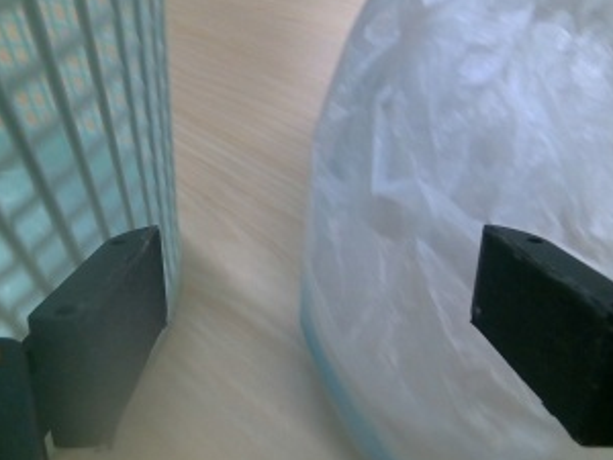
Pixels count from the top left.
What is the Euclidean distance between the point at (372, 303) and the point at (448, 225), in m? 0.06m
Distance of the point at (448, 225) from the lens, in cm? 25cm
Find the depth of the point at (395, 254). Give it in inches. 10in
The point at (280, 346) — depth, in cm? 21cm
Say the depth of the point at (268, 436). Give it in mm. 186mm
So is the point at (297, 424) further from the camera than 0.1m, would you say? yes
